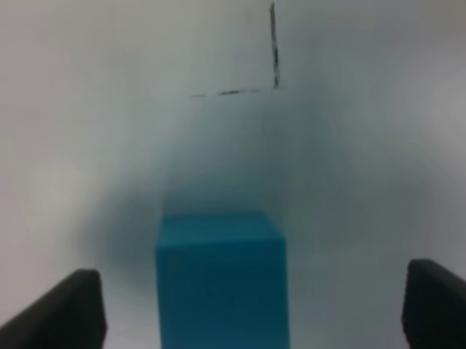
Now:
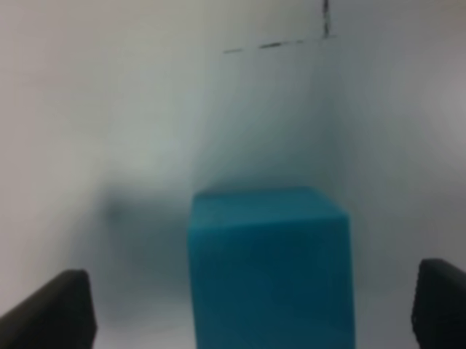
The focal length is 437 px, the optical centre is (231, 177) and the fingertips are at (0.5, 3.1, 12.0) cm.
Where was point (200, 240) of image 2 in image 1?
[166, 255]
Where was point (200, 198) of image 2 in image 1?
[167, 219]
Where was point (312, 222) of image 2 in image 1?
[258, 243]
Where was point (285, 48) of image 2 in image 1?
[241, 95]
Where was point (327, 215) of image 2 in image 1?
[268, 237]
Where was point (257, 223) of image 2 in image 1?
[213, 243]
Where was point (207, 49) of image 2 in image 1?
[176, 94]
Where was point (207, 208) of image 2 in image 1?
[173, 228]
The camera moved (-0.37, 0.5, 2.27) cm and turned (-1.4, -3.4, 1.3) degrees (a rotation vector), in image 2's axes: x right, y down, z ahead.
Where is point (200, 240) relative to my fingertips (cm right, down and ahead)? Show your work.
In image 1: (166, 255)
Lens distortion: small
Corrected for the turn = (166, 255) rotated by (1.4, 3.4, -1.3) degrees = (194, 245)
Disparity in x = 194 − 200 = -6 px, too small to triangulate
Depth ≈ 10.2 cm
Right of the camera = (x − centre x) × depth / focal length = (200 − 231) × 10.2 / 437 = -0.7 cm
Down from the camera = (y − centre y) × depth / focal length = (240 − 177) × 10.2 / 437 = 1.5 cm
From the fingertips = (right, down, depth) − fingertips = (-0.7, 1.5, 10.2) − (0.5, 3.1, 12.0) = (-1.2, -1.6, -1.8) cm
If I closed now, would that point be between the fingertips? no
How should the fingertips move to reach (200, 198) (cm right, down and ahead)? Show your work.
In image 1: (167, 219)
Lens distortion: small
Corrected for the turn = (167, 219) rotated by (1.4, 3.4, -1.3) degrees = (194, 209)
Disparity in y = 209 − 198 = 11 px
Pixels from centre = 209 − 177 = 32 px
Depth = (focal length × move down − pixels from centre × move ahead) / disparity = (437 × 0.5 − 32 × 2.27) / 11 = (218.5 − 72.64) / 11 = 145.86 / 11 = 13.3 cm
Right of the camera = (x − centre x) × depth / focal length = (200 − 231) × 13.3 / 437 = -0.9 cm
Down from the camera = (y − centre y) × depth / focal length = (198 − 177) × 13.3 / 437 = 0.6 cm
From the fingertips = (right, down, depth) − fingertips = (-0.9, 0.6, 13.3) − (0.5, 3.1, 12.0) = (-1.4, -2.5, 1.3) cm
If I closed now, would that point be between the fingertips? no
